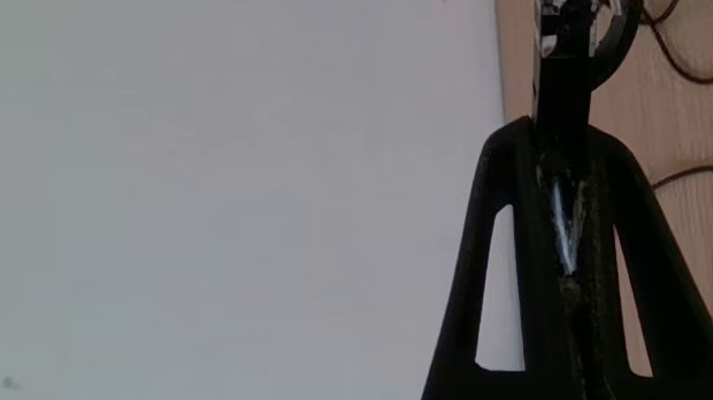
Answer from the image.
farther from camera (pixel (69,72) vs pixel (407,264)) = pixel (407,264)
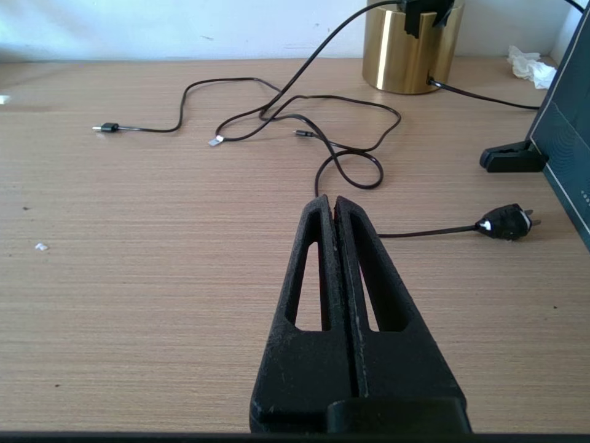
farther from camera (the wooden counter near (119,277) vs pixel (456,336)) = wooden counter near (119,277)
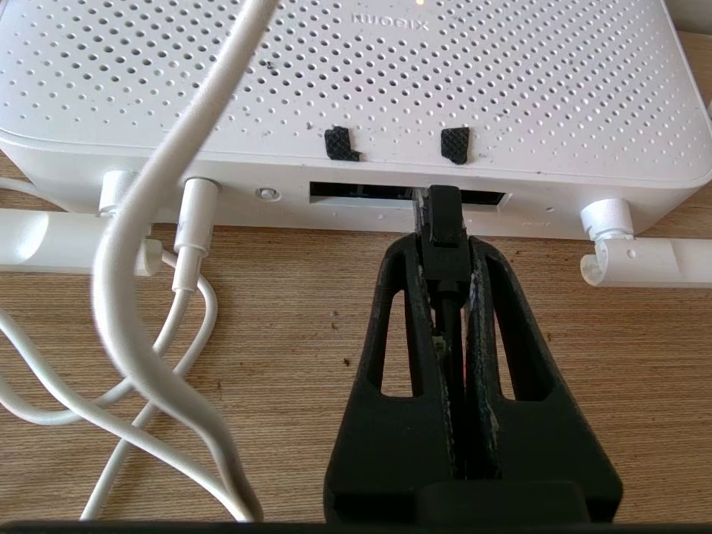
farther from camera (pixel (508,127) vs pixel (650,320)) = pixel (650,320)
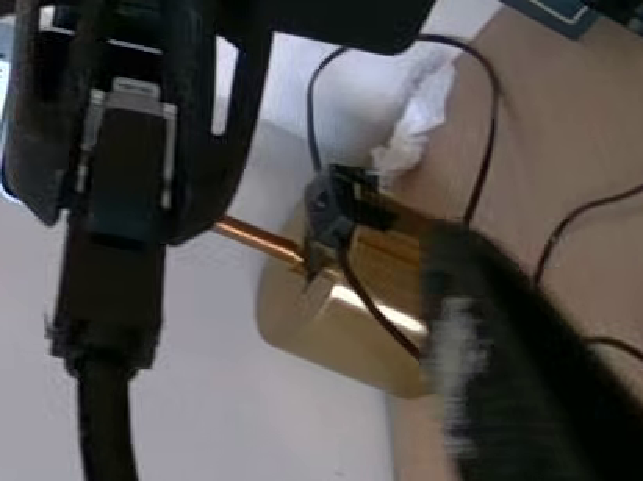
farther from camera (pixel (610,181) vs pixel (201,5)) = pixel (610,181)
